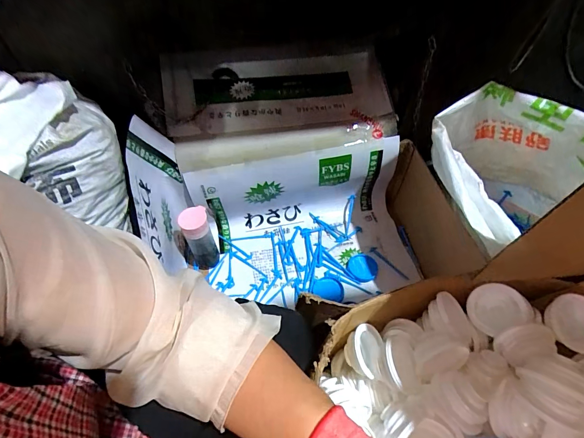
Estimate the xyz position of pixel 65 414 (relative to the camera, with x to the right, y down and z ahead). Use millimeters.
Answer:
(-181, 156, 257)

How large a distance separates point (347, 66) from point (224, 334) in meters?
0.778

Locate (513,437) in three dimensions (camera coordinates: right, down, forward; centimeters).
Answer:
(26.1, 25.7, 37.9)

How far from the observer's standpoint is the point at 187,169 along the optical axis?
751 millimetres

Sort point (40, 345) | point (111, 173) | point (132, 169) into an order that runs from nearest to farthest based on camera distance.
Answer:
point (40, 345)
point (111, 173)
point (132, 169)

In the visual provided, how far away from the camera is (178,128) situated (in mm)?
707

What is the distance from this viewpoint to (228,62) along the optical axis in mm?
736

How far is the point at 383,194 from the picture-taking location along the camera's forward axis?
0.957 m

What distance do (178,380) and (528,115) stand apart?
2.597 ft

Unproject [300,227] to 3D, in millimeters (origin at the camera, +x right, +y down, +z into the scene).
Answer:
(26, 26, 939)

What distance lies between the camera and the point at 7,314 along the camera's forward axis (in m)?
0.195

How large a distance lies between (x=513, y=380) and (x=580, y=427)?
0.071 m

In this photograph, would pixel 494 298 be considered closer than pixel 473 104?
Yes

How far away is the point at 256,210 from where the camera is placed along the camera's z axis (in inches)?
35.59

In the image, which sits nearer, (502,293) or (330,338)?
(330,338)

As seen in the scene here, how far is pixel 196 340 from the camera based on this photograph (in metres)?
0.288

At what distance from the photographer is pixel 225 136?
732 mm

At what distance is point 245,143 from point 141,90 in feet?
0.784

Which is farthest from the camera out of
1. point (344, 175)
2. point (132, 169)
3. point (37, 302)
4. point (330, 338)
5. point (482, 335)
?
point (344, 175)

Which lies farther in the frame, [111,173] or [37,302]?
[111,173]

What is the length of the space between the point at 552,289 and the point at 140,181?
72.8 centimetres

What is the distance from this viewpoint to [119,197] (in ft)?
1.968

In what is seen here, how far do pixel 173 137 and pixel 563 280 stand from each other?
75.0 centimetres
